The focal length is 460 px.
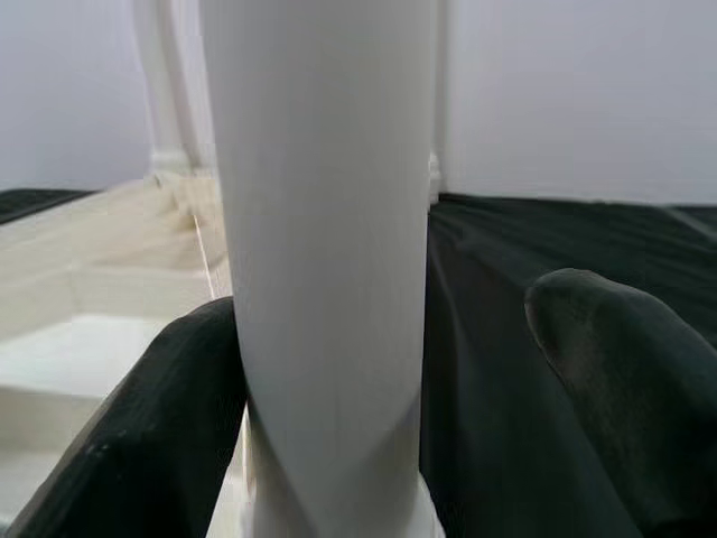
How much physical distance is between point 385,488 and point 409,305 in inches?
1.35

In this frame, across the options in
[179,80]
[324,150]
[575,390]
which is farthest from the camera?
[179,80]

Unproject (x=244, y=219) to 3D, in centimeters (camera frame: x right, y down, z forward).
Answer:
(-1.6, -0.6, 6.6)

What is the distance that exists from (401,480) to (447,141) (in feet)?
1.789

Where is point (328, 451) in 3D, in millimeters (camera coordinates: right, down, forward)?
(-5, 31, 75)

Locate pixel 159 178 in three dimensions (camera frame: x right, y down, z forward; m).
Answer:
(-0.280, -0.119, 0.636)

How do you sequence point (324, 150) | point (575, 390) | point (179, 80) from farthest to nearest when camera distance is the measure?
point (179, 80)
point (575, 390)
point (324, 150)

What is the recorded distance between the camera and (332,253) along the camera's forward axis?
0.211 ft

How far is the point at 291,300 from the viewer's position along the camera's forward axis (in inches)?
2.62

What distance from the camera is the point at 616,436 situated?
0.070 metres

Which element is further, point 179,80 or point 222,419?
point 179,80

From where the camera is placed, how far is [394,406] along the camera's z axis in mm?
76

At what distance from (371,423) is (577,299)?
0.043 metres

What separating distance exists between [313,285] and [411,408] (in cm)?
3.0

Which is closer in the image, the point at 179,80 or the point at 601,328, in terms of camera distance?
the point at 601,328

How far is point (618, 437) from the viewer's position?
0.070m

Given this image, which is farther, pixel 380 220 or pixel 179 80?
pixel 179 80

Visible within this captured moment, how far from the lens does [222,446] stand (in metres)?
0.076

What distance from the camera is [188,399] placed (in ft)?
0.217

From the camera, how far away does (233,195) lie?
0.216 feet

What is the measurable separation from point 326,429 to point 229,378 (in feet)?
0.061

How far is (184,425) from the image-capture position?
64 millimetres
